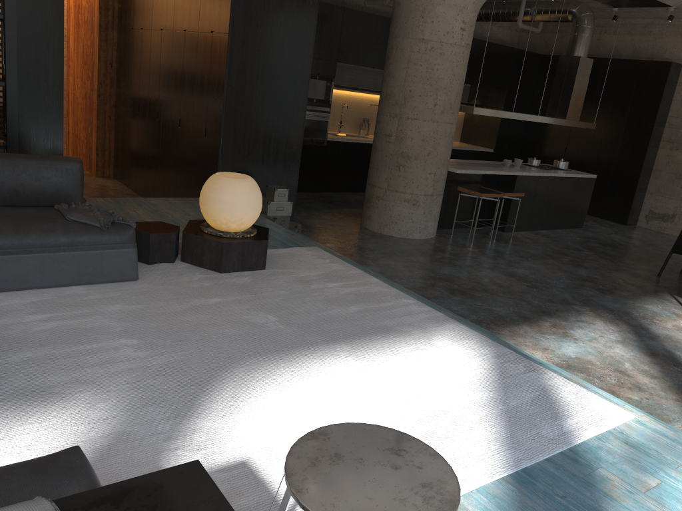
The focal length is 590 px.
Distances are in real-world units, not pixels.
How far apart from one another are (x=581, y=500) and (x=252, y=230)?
2.94 meters

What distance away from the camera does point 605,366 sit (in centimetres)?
470

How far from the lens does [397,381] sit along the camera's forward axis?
300cm

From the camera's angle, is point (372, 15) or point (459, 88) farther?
point (372, 15)

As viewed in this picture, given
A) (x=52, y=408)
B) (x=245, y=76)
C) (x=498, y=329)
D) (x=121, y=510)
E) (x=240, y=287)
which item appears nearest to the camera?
(x=121, y=510)

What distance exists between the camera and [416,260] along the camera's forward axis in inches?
273

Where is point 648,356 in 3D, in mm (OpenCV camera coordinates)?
(2621, 860, 5036)

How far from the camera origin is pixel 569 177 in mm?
9697

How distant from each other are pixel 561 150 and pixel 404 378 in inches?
416

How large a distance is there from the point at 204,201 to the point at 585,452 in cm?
291

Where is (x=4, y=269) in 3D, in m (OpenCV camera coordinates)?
(-1.90, 0.08, 3.35)

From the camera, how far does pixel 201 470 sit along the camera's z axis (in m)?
1.56

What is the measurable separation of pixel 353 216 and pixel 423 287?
2974 millimetres

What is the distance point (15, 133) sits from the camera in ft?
16.1

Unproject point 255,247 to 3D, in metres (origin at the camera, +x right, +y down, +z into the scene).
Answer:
(-0.62, -0.06, 4.29)

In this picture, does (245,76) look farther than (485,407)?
Yes

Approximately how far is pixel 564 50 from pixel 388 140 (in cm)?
697

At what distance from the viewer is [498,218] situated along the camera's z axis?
8477 millimetres

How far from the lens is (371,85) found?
450 inches

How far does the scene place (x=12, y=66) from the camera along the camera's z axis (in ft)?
15.6

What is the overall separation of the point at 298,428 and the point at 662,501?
1.48 m

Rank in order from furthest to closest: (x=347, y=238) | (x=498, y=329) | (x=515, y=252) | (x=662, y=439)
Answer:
(x=515, y=252) → (x=347, y=238) → (x=498, y=329) → (x=662, y=439)

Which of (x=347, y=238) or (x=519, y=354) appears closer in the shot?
(x=519, y=354)
